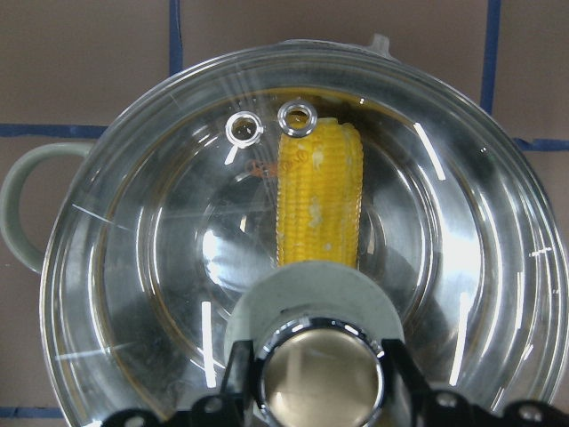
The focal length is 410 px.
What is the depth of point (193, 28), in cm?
30.9
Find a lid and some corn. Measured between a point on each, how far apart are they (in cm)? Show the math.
Lid: pixel (429, 202), depth: about 25.9 cm
Corn: pixel (321, 165), depth: about 23.0 cm
Difference in the image plane: about 7.3 cm
Depth difference = 25.9 - 23.0 = 2.9 cm
Total distance = sqrt(difference in the image plane^2 + depth difference^2) = sqrt(7.3^2 + 2.9^2) = 7.9 cm
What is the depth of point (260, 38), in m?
0.311
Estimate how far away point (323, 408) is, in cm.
13.8
